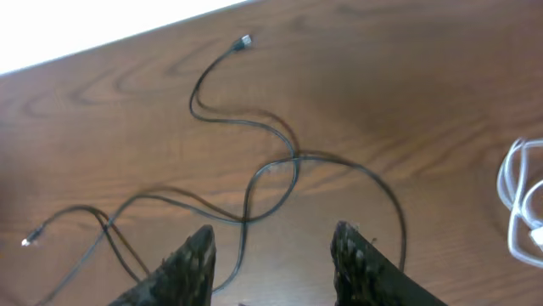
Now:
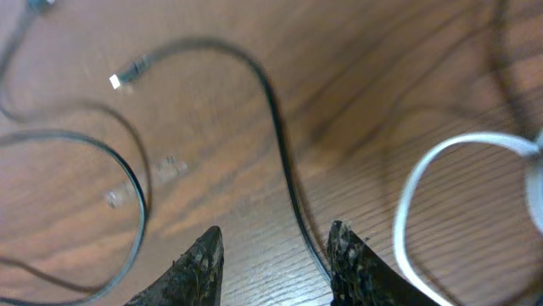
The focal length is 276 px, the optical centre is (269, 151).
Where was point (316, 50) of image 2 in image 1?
[412, 114]
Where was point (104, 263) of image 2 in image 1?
[257, 205]
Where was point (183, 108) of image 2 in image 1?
[326, 127]
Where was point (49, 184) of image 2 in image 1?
[223, 151]
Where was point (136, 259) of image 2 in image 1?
[280, 206]
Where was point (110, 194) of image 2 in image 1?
[269, 165]
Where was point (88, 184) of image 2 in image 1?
[253, 157]
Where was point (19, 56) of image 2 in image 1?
[213, 70]
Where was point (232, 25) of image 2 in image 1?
[363, 89]
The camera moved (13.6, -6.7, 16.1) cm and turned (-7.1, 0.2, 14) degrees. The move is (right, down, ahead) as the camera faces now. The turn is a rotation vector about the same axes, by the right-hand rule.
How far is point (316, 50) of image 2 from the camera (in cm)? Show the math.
Same point in image 1: (412, 114)
Lens distortion: small
Without the rotation = (412, 114) rotated by (7.1, -0.2, -14) degrees = (398, 44)
Disparity in x = 398 - 316 = 82 px
Pixels from centre = 398 - 269 = 129 px
Depth = (focal length * move right - pixels from centre * move ahead) / disparity = (276 * 13.6 - 129 * 16.1) / 82 = (3753.6 - 2076.9) / 82 = 1676.7 / 82 = 20.4 cm
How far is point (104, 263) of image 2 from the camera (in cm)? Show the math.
Same point in image 1: (257, 205)
Lens distortion: small
Without the rotation = (257, 205) rotated by (7.1, -0.2, -14) degrees = (265, 172)
Disparity in x = 265 - 104 = 161 px
Pixels from centre = 265 - 269 = -4 px
Depth = (focal length * move right - pixels from centre * move ahead) / disparity = (276 * 13.6 - (-4) * 16.1) / 161 = (3753.6 - (-64.4)) / 161 = 3818 / 161 = 23.7 cm
